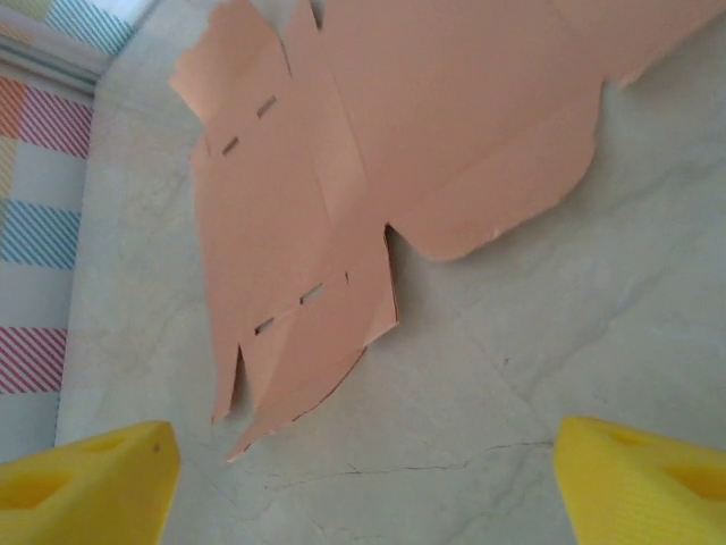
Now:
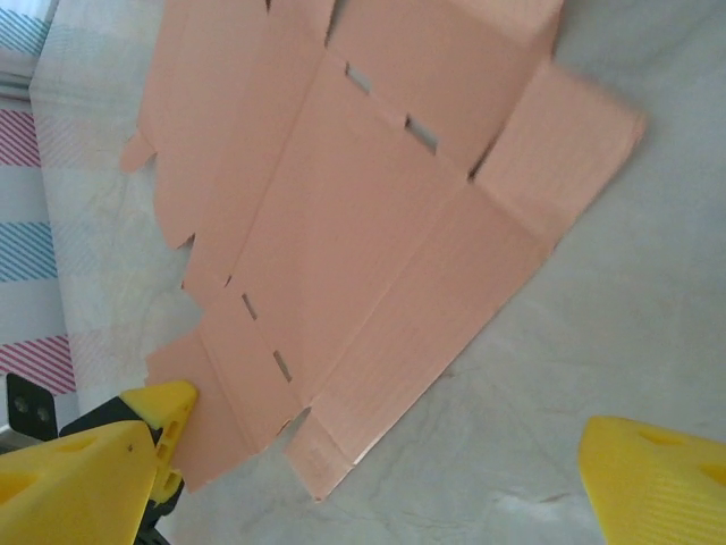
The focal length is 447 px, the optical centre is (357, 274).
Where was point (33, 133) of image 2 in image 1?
[88, 127]
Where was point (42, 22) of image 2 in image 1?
[129, 26]
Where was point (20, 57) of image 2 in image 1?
[97, 54]
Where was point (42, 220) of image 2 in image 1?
[73, 210]
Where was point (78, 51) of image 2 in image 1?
[160, 55]
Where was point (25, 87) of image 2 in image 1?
[92, 83]
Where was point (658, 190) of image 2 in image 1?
out of view
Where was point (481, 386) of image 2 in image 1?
hidden
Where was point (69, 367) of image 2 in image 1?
[59, 365]
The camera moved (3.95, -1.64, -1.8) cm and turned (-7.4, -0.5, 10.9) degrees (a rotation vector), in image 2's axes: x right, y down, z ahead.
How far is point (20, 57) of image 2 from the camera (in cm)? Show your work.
Match in image 1: (97, 54)
Lens distortion: small
With the camera's turn undone = (97, 54) rotated by (7.4, 0.5, -10.9) degrees = (40, 37)
Disparity in x = 40 - 20 = 20 px
Pixels from centre = 40 - 357 = -317 px
Depth = (focal length · move right - pixels from centre · move ahead) / disparity = (447 · 3.95 - (-317) · (-1.8)) / 20 = (1765.65 - 570.6) / 20 = 1195.05 / 20 = 59.8 cm
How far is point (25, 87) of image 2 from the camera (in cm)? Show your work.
Match in image 1: (92, 83)
Lens distortion: small
With the camera's turn undone = (92, 83) rotated by (7.4, 0.5, -10.9) degrees = (43, 70)
Disparity in x = 43 - 25 = 18 px
Pixels from centre = 43 - 357 = -314 px
Depth = (focal length · move right - pixels from centre · move ahead) / disparity = (447 · 3.95 - (-314) · (-1.8)) / 18 = (1765.65 - 565.2) / 18 = 1200.45 / 18 = 66.7 cm
